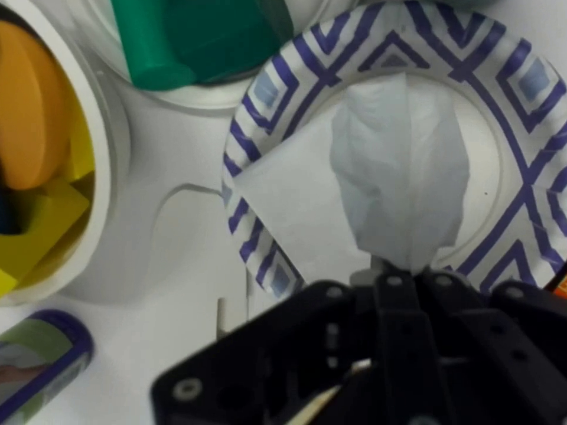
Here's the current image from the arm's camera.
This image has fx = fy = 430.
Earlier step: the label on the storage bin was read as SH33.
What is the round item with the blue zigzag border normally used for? Serving food
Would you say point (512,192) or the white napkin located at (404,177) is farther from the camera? point (512,192)
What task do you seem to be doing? Moving a napkin at the plate
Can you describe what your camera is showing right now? A black gripper is at a thin white sheet above a blue-patterned plate on a white surface, with a white container of colourful items, a green object and a can-like item nearby.
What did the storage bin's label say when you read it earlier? SH33
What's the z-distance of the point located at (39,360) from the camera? 9.9 inches
